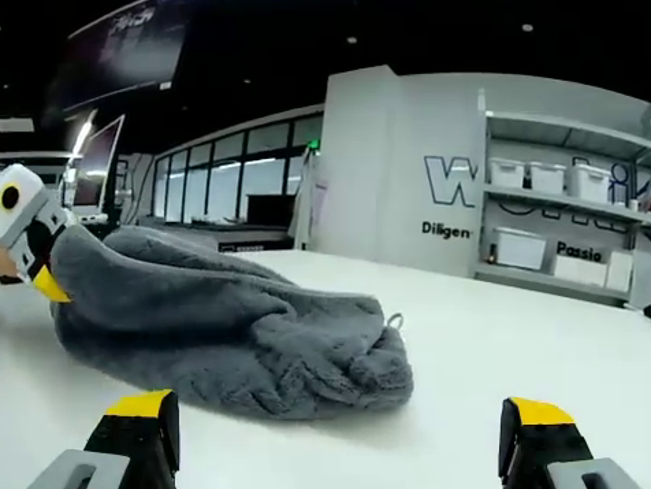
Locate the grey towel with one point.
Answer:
(230, 330)

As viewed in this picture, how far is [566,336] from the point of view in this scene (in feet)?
1.17

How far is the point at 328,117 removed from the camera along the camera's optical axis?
9.589 ft

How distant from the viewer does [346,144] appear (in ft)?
9.31

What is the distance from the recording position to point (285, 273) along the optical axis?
739mm

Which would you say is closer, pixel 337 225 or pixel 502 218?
pixel 502 218

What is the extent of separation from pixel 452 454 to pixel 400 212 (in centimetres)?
266.8

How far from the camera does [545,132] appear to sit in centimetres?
163.5

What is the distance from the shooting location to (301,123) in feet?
13.14

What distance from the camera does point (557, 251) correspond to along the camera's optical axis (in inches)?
74.85

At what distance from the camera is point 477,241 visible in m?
1.79

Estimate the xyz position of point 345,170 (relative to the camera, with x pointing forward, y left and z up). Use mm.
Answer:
(2849, -196, 746)

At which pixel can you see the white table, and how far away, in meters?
(453, 473), 0.125 meters

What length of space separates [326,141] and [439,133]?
1169 millimetres

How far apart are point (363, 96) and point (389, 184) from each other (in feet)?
3.24

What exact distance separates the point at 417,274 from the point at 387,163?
81.45 inches

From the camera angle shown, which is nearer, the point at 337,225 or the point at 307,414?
the point at 307,414

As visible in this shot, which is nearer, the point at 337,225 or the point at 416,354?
the point at 416,354

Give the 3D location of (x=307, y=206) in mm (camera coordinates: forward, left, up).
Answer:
(2757, 176, 367)
